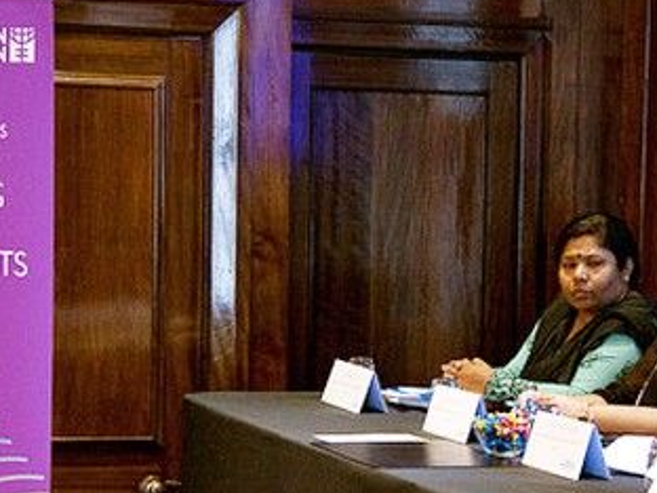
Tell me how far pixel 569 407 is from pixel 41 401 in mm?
1131

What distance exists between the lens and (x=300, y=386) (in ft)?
20.0

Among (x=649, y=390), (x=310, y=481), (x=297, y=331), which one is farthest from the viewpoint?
(x=297, y=331)

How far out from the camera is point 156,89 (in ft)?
17.8

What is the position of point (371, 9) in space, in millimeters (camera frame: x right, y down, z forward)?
(118, -645, 6034)

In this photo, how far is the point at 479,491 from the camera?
343 cm

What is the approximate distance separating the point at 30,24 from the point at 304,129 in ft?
6.08

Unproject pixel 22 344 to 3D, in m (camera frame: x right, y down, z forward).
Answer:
(-0.58, 0.19, 4.27)

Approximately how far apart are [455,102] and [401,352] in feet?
2.34

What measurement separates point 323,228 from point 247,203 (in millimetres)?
658

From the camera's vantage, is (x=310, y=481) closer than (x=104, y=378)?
Yes

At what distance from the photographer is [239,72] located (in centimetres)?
544

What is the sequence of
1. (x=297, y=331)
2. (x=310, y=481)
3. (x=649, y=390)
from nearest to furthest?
(x=310, y=481)
(x=649, y=390)
(x=297, y=331)

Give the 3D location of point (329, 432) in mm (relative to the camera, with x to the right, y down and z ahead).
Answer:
(2, 366, 4349)

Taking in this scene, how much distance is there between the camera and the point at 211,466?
191 inches

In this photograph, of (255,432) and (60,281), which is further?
(60,281)

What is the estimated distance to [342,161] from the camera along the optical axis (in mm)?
6089

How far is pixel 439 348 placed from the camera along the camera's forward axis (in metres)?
6.17

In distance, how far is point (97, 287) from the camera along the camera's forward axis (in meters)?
5.41

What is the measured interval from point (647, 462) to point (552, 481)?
158mm

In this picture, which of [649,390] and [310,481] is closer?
[310,481]

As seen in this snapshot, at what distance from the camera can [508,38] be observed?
241 inches

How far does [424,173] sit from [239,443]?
1.68 meters
